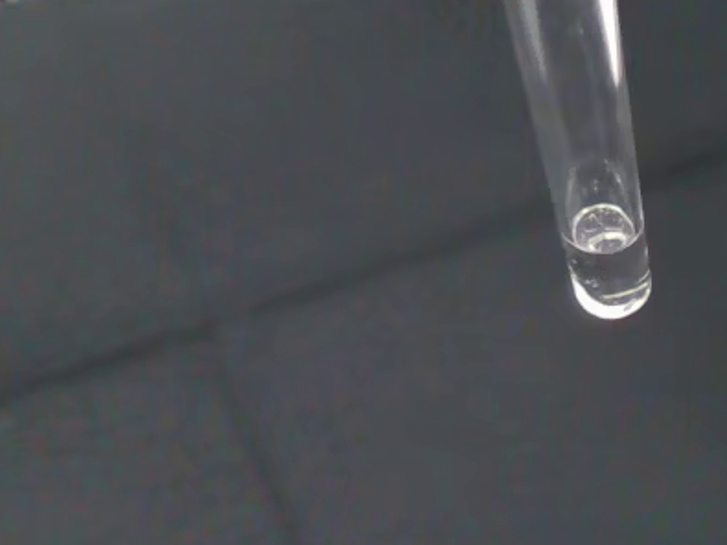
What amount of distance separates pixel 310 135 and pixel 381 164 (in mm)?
50

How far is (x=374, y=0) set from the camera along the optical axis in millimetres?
744

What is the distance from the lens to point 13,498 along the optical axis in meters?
0.487

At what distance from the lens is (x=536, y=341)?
0.529 meters

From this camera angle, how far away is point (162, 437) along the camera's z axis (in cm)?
50.4

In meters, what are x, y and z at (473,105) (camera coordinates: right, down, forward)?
(0.065, -0.098, 0.658)

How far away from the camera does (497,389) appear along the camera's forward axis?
1.675 feet

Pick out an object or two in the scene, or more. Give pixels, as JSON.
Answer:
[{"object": "clear glass test tube", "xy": [588, 137]}]

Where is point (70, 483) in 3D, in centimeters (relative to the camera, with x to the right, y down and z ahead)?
(-12.6, 9.1, 49.0)

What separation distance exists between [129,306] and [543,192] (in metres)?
0.225

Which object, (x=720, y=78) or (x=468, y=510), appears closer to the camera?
(x=468, y=510)

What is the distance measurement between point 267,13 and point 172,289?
0.252 metres

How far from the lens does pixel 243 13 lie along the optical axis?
0.741 m

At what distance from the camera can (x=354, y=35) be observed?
716 millimetres

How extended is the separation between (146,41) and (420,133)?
20.3 cm

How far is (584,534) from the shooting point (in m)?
0.456

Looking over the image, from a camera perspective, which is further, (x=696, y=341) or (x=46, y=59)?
(x=46, y=59)

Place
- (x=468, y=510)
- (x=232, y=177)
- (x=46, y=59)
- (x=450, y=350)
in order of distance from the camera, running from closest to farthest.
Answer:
(x=468, y=510)
(x=450, y=350)
(x=232, y=177)
(x=46, y=59)
